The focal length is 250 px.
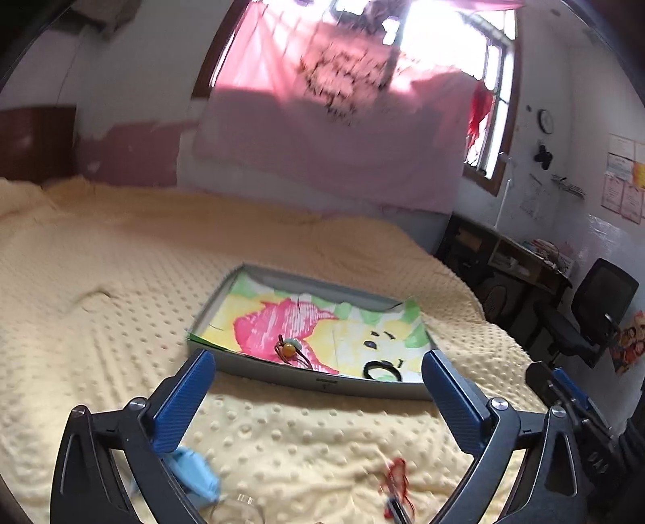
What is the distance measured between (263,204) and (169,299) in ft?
2.737

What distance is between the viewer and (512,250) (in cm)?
96.0

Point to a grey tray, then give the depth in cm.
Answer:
(323,383), 25.9 cm

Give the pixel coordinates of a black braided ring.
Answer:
[382, 370]

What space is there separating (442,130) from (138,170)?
5.284 feet

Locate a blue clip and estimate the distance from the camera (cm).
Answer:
(194, 476), 13.4 cm

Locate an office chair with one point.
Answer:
(597, 310)

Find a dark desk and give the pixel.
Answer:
[520, 262]

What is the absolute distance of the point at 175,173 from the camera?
3.304 ft

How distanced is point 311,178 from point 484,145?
1.125 meters

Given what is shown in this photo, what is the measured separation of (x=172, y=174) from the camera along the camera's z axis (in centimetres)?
100.6

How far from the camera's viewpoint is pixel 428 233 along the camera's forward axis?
124.1 cm

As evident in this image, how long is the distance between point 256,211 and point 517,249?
1.271 m

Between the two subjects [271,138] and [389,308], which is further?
[271,138]

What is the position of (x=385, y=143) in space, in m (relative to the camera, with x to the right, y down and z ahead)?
(0.316, -0.652, 1.020)

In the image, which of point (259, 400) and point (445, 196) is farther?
point (445, 196)

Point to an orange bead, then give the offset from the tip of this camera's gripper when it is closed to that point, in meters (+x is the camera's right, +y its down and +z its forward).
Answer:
[289,350], offset (-0.037, 0.054, 0.177)

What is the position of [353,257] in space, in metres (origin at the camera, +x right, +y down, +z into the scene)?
(0.113, -0.076, 0.813)

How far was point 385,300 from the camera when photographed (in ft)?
1.642

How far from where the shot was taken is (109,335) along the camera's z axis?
0.746ft

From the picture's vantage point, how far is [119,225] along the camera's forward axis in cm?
55.7

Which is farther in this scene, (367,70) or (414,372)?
(367,70)

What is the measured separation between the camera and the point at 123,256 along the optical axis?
38.8cm
